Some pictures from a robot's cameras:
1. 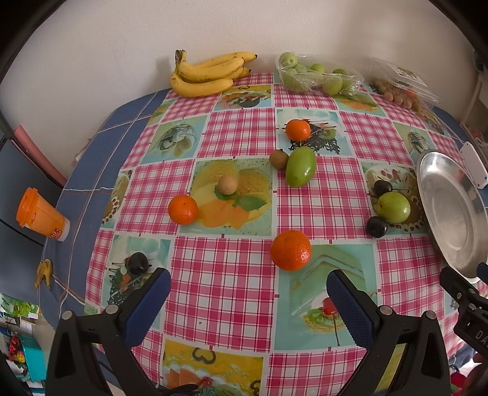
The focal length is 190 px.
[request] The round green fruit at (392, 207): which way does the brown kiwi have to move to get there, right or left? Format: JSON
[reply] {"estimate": "right"}
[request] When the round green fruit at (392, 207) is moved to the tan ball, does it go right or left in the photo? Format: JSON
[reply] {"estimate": "left"}
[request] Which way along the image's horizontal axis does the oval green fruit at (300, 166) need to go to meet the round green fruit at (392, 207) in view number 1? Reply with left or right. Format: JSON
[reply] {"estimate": "right"}
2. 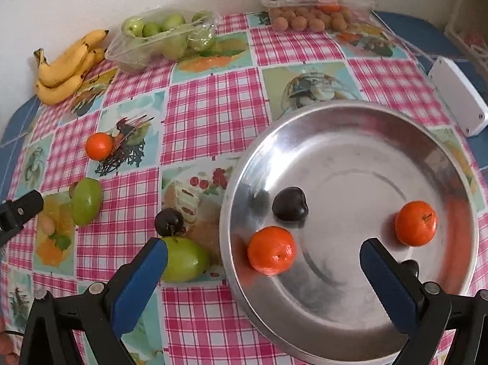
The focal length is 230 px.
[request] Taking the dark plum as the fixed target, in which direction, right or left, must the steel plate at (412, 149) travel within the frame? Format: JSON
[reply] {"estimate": "left"}
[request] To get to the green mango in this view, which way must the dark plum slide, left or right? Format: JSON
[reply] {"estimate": "left"}
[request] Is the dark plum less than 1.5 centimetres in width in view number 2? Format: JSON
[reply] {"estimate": false}
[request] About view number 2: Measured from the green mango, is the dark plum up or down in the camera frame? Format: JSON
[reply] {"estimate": "up"}
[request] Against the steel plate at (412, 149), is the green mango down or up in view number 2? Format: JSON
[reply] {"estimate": "down"}
